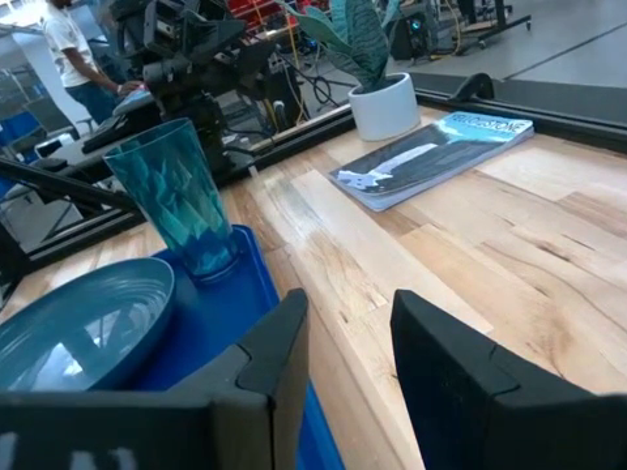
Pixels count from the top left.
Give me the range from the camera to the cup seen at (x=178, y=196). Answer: About 393mm.
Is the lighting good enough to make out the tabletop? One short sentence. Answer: Yes, the tabletop is brightly and clearly lit.
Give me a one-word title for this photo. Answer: Tabletop
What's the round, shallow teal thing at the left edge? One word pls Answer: Plate
